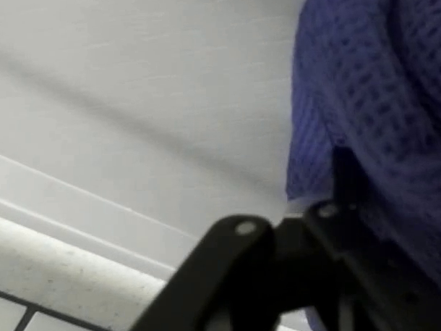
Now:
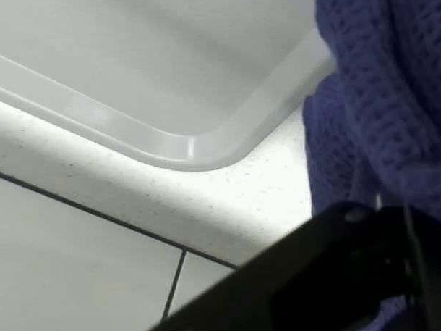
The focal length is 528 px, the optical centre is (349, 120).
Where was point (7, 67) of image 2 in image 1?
[134, 222]
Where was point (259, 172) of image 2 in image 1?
hidden
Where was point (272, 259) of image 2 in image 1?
on the gripper
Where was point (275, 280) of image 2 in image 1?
on the gripper
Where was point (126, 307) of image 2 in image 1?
out of view
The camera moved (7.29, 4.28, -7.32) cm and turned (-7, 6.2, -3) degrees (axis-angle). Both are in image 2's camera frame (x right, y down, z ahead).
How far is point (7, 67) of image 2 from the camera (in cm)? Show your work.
Same point in image 1: (134, 222)
Lens distortion: small
Corrected for the turn = (134, 222) rotated by (7, -6.2, 3) degrees = (64, 147)
Parallax in y = 147 − 67 = 80 px
Pixels from centre = 147 − 120 = 27 px
Depth = (focal length × move down − pixels from centre × move ahead) / parallax = (528 × 4.28 − 27 × (-7.32)) / 80 = (2259.84 − (-197.64)) / 80 = 2457.48 / 80 = 30.7 cm
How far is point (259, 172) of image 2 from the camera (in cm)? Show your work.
Same point in image 1: hidden, so can't triangulate
Estimated depth ≈ 38.0 cm
